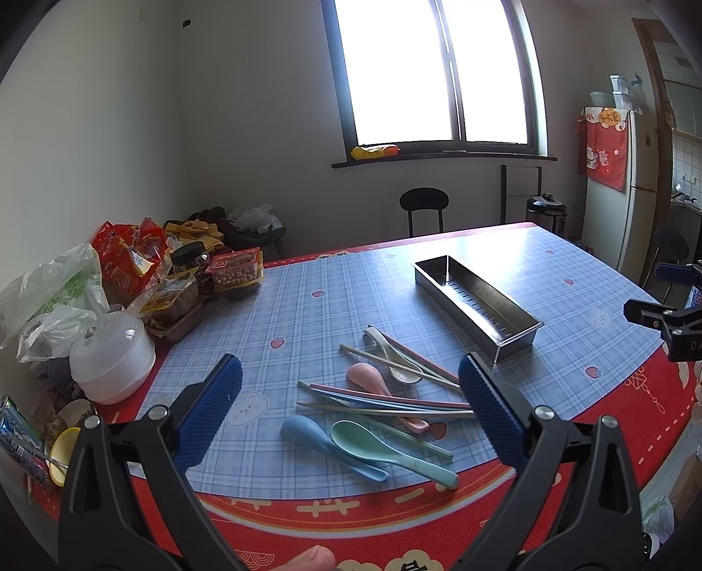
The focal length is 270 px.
A string stretched from the white spoon at (393,358) to the blue spoon at (323,442) would measure 6.0 inches.
The distance from the camera to the jar at (191,256) is 21.6 inches.
The actual distance between the pink spoon at (373,380) and the green spoon at (382,446) is close to 3.7 inches.
Seen from the camera, of the point at (376,448) and the empty steel tray at (478,303) the further one is the empty steel tray at (478,303).
